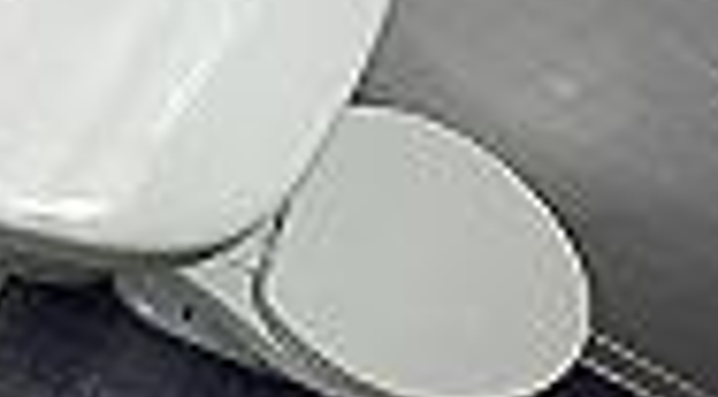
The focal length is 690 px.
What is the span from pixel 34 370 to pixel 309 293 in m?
0.56

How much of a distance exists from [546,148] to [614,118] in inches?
4.31

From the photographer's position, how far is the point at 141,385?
1.08 meters

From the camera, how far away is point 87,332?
1073 millimetres

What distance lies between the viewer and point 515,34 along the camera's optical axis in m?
0.79

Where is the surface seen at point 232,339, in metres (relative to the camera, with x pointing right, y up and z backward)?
(-0.213, -0.239, -1.125)

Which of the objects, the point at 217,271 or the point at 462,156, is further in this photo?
the point at 462,156

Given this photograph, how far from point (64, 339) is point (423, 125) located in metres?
0.66

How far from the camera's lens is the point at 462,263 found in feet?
2.75

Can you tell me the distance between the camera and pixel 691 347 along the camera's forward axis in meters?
1.29

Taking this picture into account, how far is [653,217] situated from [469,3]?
17.06 inches

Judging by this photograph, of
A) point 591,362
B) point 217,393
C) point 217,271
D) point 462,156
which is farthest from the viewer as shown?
point 591,362

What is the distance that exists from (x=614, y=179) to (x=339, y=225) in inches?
15.63

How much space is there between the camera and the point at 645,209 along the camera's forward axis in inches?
38.59

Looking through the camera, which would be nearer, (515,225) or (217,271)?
(217,271)

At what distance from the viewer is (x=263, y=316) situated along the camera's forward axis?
73.7cm

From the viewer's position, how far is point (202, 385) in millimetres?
1123

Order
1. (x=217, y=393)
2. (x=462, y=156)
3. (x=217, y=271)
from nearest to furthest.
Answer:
(x=217, y=271), (x=462, y=156), (x=217, y=393)

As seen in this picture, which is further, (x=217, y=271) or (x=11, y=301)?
(x=11, y=301)

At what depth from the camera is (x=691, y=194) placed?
36.13 inches

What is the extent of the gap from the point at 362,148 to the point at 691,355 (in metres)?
0.86

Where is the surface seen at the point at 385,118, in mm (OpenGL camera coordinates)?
(31, 97, -861)

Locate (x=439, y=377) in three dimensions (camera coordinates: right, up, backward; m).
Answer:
(0.091, -0.206, -0.775)
